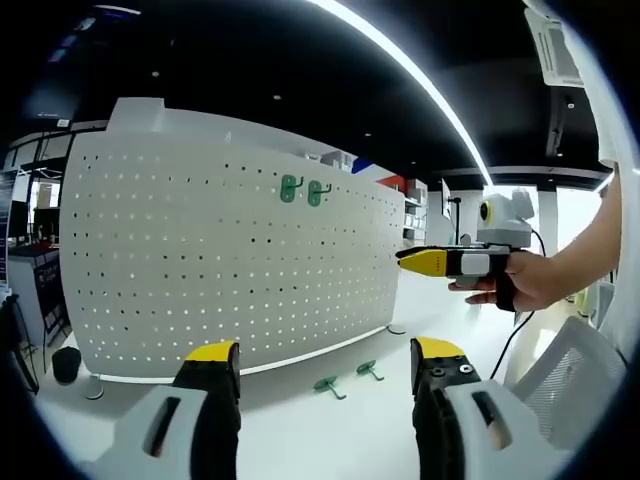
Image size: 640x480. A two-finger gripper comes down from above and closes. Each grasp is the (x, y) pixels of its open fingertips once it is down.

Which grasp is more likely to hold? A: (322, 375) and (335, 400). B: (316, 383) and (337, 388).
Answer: A

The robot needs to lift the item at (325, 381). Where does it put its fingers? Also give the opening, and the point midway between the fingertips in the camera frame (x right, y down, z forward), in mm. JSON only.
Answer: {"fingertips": [[306, 379], [349, 391]], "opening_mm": 75, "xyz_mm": [6, 232, 290]}

